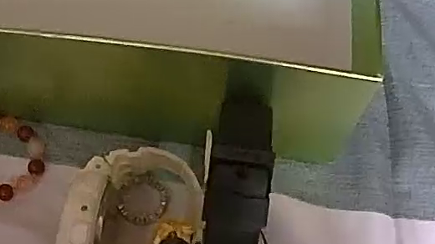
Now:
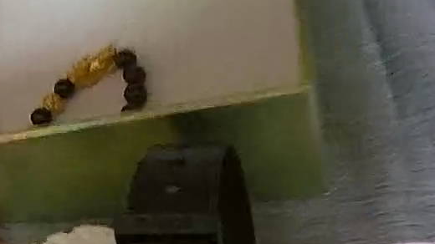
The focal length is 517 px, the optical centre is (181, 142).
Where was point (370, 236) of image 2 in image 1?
[354, 201]
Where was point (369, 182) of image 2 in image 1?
[359, 164]
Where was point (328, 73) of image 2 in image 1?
hidden
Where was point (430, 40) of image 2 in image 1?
[419, 78]
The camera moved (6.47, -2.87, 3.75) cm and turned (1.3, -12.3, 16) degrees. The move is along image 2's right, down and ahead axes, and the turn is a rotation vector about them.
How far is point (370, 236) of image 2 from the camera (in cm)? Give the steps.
Match in image 1: (354, 201)
Lens distortion: too large to triangulate
Depth by eye ≈ 16.2 cm
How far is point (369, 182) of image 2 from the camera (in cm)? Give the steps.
Match in image 1: (359, 164)
Lens distortion: too large to triangulate
Depth by eye ≈ 17.0 cm
